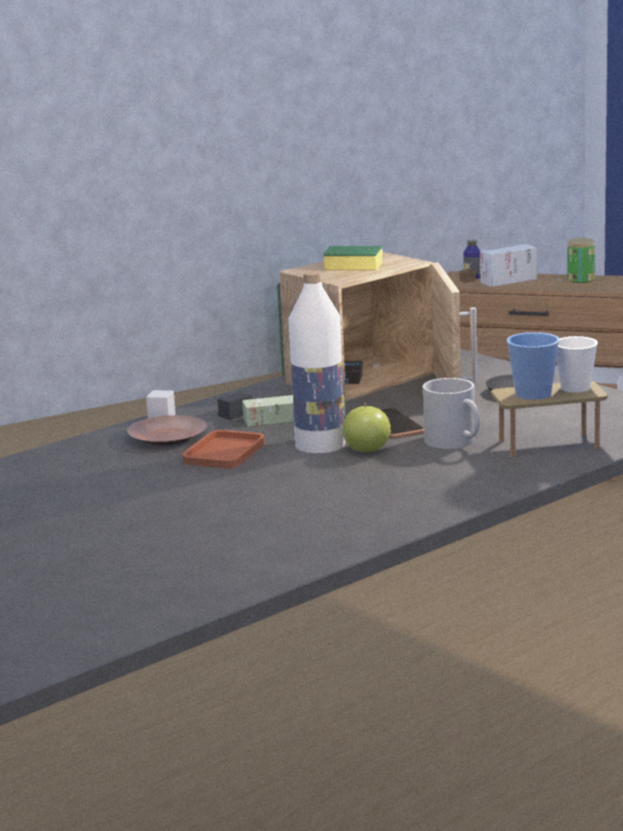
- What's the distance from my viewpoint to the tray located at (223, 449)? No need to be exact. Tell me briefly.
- Depth: 2.9 meters.
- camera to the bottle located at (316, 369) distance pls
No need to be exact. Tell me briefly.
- About 2.8 meters.
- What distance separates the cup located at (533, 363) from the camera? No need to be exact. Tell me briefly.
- Roughly 2.7 meters.
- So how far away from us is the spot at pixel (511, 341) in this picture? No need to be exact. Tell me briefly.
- Looks like 2.8 meters.
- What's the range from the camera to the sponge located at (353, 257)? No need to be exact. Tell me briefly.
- Roughly 3.1 meters.
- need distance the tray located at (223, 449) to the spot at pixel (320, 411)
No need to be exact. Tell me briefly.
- Best guess: 0.2 meters.
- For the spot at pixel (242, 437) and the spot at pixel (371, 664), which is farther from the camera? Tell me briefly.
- The farther one is the spot at pixel (371, 664).
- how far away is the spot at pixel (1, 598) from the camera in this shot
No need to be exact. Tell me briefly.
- The spot at pixel (1, 598) sits about 2.3 meters away.
